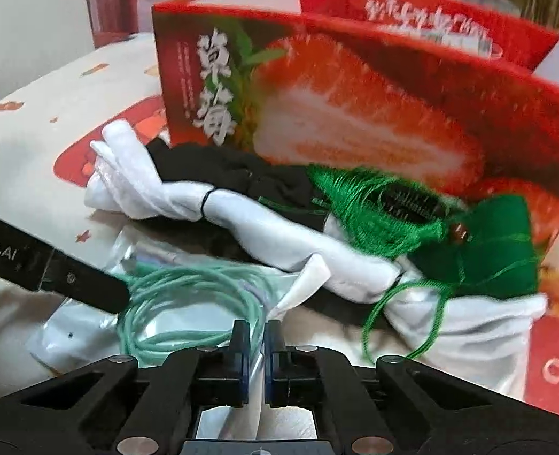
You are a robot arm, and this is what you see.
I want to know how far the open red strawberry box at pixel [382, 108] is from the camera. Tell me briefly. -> Looks like 8.4 inches.
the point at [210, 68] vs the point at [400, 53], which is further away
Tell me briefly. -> The point at [210, 68], by depth.
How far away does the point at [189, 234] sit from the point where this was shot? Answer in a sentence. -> It's 9.7 inches away.
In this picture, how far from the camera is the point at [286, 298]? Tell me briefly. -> Somewhere near 6.7 inches.
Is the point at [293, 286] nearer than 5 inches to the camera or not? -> no
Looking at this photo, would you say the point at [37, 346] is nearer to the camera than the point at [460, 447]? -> no
